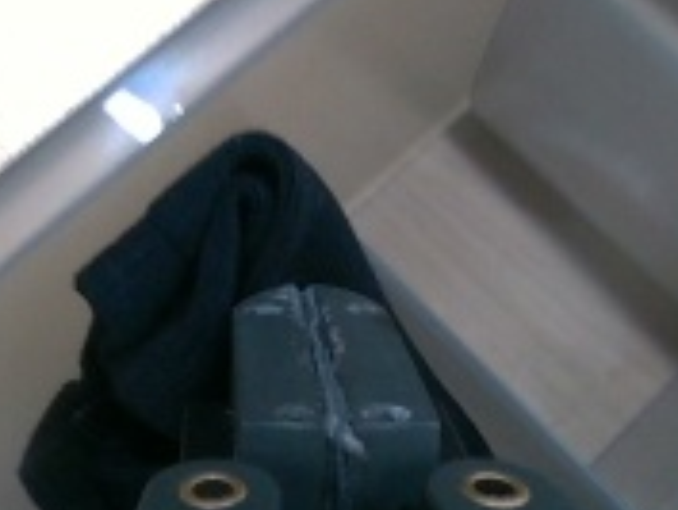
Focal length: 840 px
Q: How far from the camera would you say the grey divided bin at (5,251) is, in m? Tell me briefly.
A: Close to 0.084 m.
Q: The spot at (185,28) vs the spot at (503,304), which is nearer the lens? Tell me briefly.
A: It's the spot at (185,28).
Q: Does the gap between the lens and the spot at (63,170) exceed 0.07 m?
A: yes
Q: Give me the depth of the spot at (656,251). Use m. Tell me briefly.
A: 0.170 m, roughly.
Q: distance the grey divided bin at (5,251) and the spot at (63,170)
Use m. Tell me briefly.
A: Approximately 0.011 m.
